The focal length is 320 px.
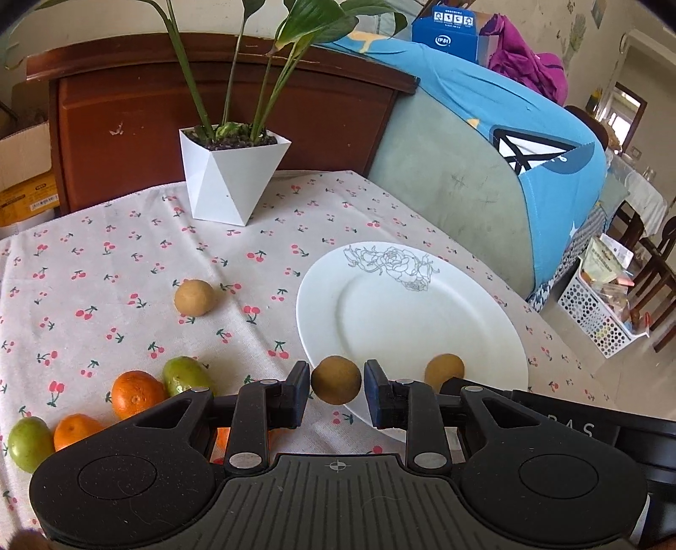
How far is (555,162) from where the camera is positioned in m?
0.29

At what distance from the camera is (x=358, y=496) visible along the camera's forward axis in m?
0.05

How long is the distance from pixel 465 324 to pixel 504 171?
0.735 ft

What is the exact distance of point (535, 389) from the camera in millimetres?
246

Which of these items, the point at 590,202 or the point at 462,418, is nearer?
the point at 462,418

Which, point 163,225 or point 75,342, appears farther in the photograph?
point 163,225

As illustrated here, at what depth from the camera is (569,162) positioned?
28.0 cm

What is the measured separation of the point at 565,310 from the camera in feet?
3.50

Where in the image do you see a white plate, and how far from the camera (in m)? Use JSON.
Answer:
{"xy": [423, 313], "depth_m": 0.271}

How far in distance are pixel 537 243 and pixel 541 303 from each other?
0.491 ft

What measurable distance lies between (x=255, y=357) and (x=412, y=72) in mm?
471

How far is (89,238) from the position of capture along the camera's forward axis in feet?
0.74

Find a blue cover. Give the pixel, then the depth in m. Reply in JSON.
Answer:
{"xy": [511, 157], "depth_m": 0.334}

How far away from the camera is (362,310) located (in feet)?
0.83

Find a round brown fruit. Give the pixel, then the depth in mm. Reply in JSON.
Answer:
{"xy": [337, 380], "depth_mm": 139}

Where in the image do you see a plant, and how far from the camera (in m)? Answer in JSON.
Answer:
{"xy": [233, 178], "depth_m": 0.257}

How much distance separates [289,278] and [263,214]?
109mm

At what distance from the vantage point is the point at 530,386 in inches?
9.72

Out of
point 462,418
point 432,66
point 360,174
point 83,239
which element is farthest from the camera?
point 360,174

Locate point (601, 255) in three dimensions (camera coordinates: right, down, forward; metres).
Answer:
(0.978, -0.139, 0.873)

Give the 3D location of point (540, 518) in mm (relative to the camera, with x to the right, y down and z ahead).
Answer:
(36, 41, 37)
